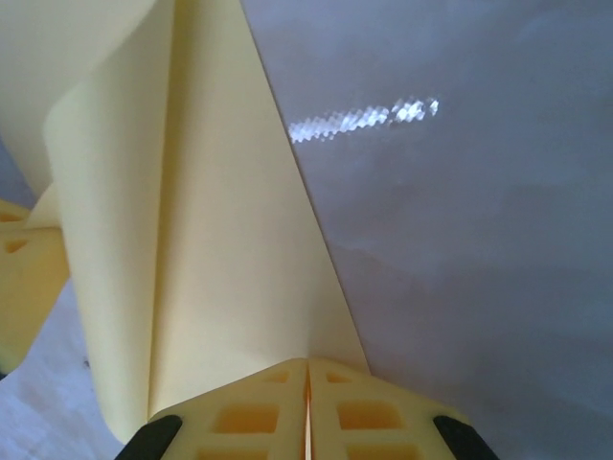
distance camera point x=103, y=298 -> 10.5 centimeters
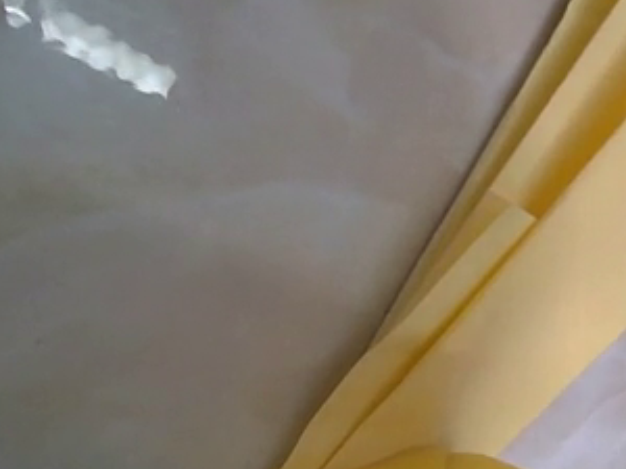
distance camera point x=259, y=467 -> 7.8 centimeters
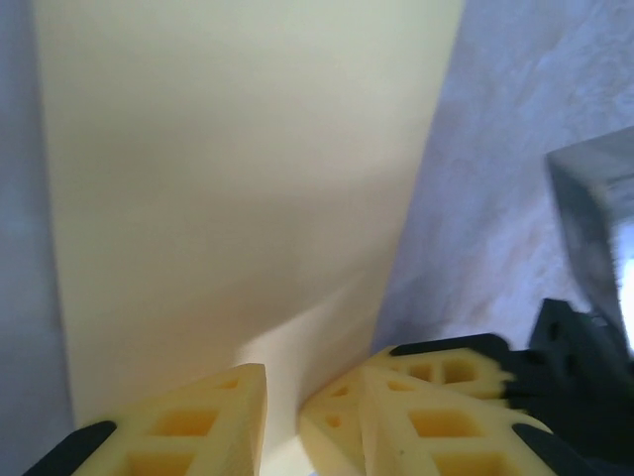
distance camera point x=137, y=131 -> 7.1 centimeters
